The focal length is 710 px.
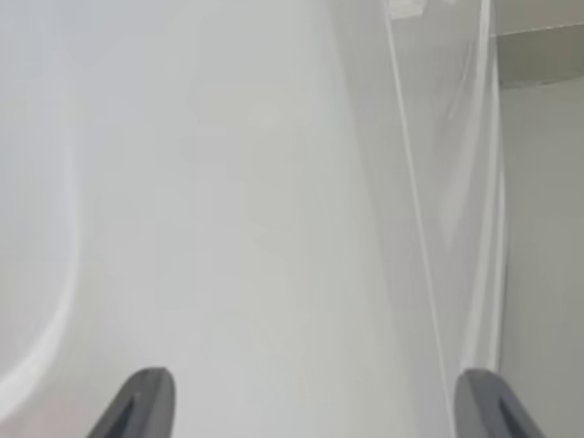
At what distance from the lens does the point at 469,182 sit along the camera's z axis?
13.46 inches

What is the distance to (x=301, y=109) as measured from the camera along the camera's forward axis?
0.158m

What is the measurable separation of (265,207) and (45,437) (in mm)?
163

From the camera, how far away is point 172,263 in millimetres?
198

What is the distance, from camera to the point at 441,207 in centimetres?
25.5

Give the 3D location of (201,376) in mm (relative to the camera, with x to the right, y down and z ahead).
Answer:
(-30, 51, 227)

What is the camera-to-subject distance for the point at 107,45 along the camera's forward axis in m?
0.161

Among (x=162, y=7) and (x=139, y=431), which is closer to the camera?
(x=139, y=431)

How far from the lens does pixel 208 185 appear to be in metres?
0.178

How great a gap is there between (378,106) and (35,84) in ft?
0.301

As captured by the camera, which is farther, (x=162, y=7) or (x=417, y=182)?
(x=417, y=182)

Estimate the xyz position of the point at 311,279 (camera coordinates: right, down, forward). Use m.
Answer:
(0.005, 0.016, 0.189)

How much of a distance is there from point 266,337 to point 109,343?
0.057 meters

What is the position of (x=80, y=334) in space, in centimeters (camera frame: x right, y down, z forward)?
(-7.0, 3.8, 23.0)

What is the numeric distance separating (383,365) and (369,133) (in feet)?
0.231

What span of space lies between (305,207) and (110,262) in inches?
2.57

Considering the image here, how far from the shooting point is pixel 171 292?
0.206 meters

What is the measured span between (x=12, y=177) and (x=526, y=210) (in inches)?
22.62

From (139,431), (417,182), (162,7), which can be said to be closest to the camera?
(139,431)

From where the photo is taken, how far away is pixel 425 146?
229 mm

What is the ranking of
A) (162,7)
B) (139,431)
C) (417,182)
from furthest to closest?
(417,182)
(162,7)
(139,431)

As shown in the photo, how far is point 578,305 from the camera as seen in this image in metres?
0.580
